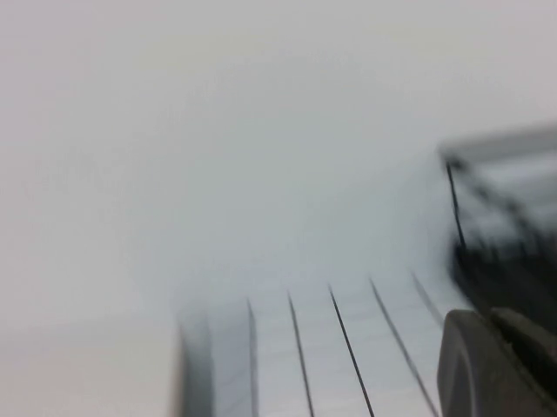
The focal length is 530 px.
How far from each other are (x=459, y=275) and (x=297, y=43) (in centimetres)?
31.5

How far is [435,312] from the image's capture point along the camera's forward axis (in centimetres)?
56.7

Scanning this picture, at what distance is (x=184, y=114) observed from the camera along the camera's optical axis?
0.528m

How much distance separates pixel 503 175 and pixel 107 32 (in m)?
0.452

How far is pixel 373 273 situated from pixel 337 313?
0.077 metres

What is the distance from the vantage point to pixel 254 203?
580 mm

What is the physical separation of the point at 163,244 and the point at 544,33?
0.466m

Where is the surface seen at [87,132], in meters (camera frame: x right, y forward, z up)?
(-0.188, 0.519, 0.079)

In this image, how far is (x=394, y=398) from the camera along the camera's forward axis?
46.8 centimetres

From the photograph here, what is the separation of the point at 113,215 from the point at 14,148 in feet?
0.371

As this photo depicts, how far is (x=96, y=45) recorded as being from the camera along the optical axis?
48.8 centimetres

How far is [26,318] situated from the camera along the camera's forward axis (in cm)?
58.6

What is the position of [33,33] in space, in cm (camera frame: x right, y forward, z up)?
(-21.9, 47.4, 16.1)

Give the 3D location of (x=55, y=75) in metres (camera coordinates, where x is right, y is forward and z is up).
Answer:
(-0.207, 0.492, 0.128)

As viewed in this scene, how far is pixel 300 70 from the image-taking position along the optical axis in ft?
1.743

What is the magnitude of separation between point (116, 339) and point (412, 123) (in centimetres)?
41.5

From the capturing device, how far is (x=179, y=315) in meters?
0.617

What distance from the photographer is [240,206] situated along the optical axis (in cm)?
57.9
